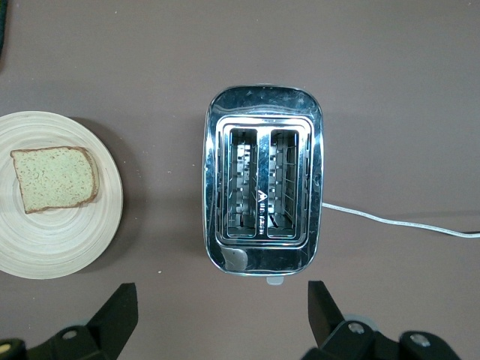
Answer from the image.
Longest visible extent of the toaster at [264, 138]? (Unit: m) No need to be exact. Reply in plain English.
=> Around 0.25 metres, longest side.
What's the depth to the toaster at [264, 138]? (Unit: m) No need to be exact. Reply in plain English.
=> I'd say 0.37 metres.
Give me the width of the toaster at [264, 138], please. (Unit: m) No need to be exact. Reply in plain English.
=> I'd put it at 0.16 metres.
